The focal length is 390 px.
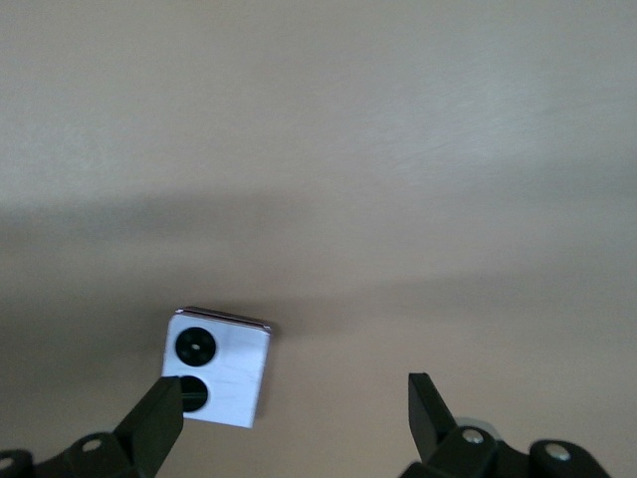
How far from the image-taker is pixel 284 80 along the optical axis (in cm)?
27.3

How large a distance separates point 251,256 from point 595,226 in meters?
0.271

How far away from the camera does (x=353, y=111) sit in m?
0.279

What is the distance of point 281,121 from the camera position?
0.914 ft

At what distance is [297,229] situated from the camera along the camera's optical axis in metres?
0.293

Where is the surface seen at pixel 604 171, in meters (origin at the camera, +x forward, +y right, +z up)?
(0.293, 0.218, 0.053)

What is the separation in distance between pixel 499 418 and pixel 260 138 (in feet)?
0.998

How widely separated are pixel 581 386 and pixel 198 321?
32.2 cm

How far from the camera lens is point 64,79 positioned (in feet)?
0.879

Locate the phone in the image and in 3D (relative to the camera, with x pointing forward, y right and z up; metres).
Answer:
(220, 367), at (0.292, -0.076, -0.097)

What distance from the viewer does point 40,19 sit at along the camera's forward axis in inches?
10.26

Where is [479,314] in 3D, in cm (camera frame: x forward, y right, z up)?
(31.0, 12.8, -5.9)

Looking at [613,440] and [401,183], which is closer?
[401,183]

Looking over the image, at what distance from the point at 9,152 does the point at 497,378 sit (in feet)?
1.364

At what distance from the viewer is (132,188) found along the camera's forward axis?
283 mm

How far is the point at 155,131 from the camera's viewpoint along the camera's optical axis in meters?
0.277

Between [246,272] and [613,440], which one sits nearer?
[246,272]

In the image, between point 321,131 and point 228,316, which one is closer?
point 321,131
